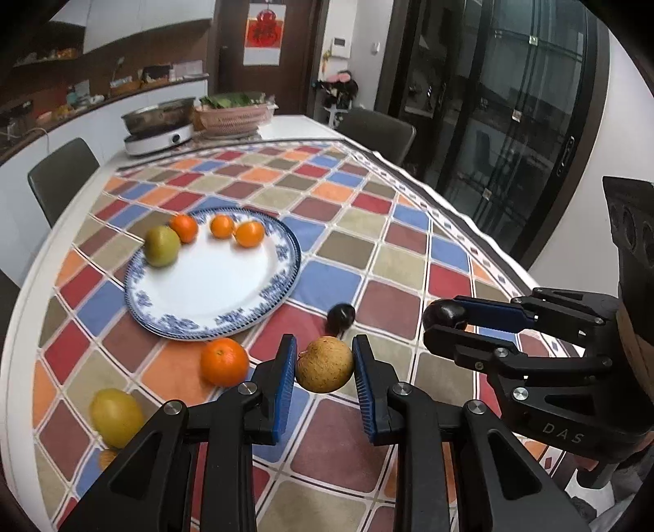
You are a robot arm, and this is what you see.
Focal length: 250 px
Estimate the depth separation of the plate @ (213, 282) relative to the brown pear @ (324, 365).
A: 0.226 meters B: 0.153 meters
B
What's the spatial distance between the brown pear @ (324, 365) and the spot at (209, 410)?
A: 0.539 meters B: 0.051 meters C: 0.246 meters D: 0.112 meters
B
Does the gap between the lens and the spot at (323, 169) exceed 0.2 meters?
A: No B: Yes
B
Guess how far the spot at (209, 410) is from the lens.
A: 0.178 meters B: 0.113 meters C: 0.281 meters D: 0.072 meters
D
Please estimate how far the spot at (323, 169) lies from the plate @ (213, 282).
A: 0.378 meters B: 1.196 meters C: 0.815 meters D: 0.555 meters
A
